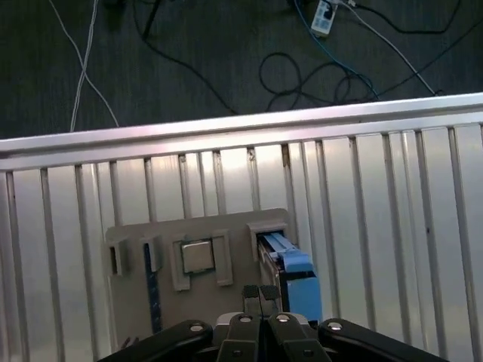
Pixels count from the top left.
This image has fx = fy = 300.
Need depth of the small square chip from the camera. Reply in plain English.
From the lens, the small square chip is about 32.5 cm away.

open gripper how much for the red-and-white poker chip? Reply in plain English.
I don't see the red-and-white poker chip anywhere in the frame.

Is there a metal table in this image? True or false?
true

